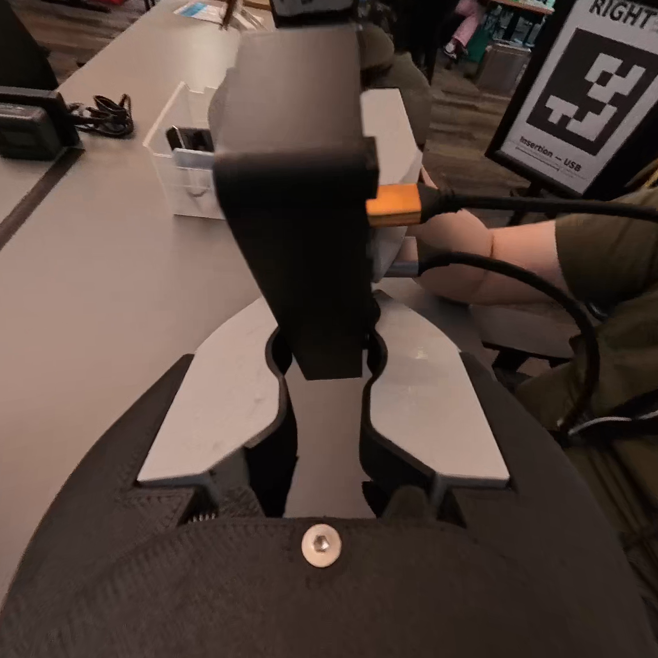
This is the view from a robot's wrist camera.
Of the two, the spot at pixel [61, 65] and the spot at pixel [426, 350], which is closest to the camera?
It looks like the spot at pixel [426, 350] is nearer.

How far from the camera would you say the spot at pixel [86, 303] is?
I'd say 36.1 cm.

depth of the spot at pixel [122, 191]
About 47.9 cm from the camera.

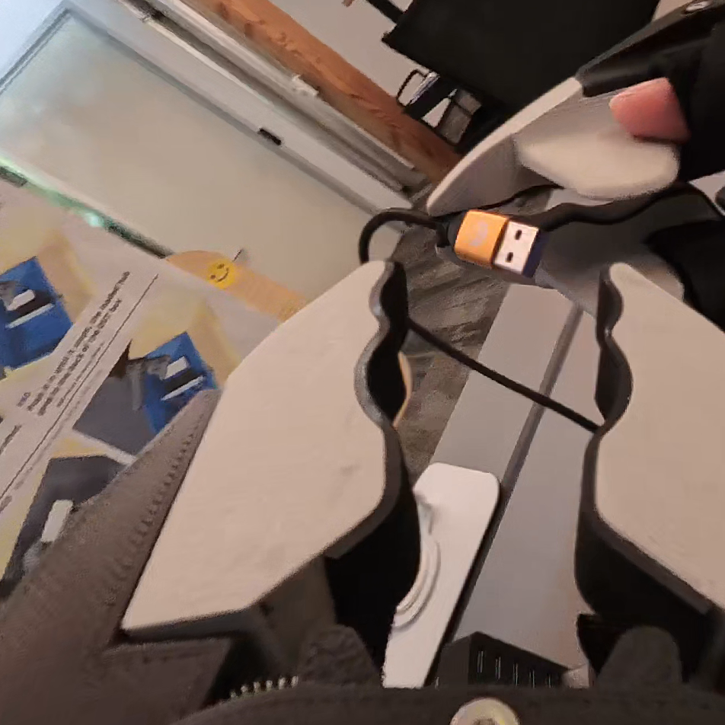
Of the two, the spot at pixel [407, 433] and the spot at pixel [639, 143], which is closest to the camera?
It looks like the spot at pixel [639, 143] is nearer.

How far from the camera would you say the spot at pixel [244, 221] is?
I'd say 423.0 cm.

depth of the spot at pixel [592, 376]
About 50.4 cm from the camera.

